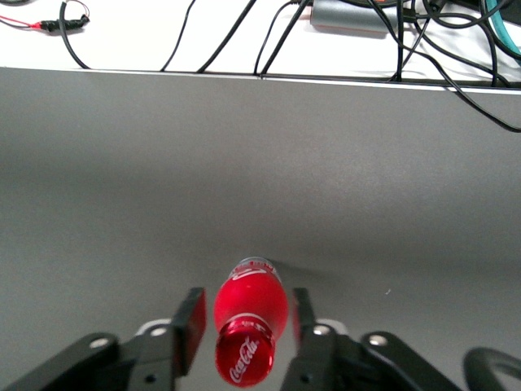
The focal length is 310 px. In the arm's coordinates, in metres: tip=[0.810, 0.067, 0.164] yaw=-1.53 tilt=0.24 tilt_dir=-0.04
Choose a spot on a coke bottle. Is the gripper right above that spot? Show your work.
Coke bottle: at (250, 308)
Where the gripper would land: (247, 290)
Offset right in the picture ~ 0.002 m
Offset up in the picture ~ -0.007 m
Picture right, in the arm's axes = (cos(yaw), sin(yaw)) = (cos(-1.53), sin(-1.53)) = (0.041, -0.999)
Picture up, in the arm's axes = (-sin(yaw), cos(yaw)) = (0.999, 0.041)
Move = offset right * picture right + offset up * picture up = 0.002 * (0.041, -0.999) + (-0.007) * (0.999, 0.041) = (-0.007, -0.002) m
Target = tip + move = (0.810, 0.067) + (-0.007, -0.002) = (0.803, 0.065) m
Distance to move = sqrt((-0.007)**2 + (-0.002)**2) = 0.007 m
Lined up (within 0.02 m)? 0.007 < 0.02, so yes
